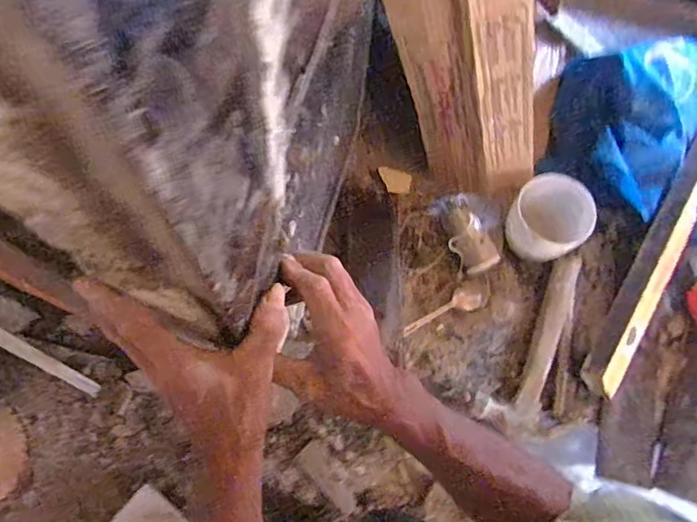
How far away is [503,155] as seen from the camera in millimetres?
628

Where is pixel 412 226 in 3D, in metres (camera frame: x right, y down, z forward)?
(0.085, -0.045, 0.691)

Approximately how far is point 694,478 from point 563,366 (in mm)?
208

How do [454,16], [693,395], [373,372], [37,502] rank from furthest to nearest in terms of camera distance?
1. [37,502]
2. [693,395]
3. [454,16]
4. [373,372]

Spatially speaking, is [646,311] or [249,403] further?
[646,311]

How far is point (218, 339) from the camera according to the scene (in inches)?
11.84

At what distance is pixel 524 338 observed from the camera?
0.652 metres

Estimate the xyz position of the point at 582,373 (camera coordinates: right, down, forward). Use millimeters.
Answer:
(291, 143, 628)

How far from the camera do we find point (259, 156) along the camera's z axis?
245mm

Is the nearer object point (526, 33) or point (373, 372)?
point (373, 372)

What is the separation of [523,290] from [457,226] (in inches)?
4.83

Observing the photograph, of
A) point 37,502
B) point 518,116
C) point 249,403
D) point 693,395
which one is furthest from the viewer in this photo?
point 37,502

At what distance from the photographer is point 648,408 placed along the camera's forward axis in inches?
24.84

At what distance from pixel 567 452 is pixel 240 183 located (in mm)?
561

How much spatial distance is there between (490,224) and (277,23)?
532 mm

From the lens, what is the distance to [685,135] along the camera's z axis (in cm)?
68.1

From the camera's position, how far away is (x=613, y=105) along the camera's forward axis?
686 millimetres

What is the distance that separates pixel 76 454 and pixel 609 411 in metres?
1.225

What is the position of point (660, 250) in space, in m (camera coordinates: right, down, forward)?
(0.401, -0.010, 0.672)

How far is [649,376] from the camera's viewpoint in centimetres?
64.6

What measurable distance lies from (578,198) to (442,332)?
234 mm

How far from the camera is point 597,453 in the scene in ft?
1.975
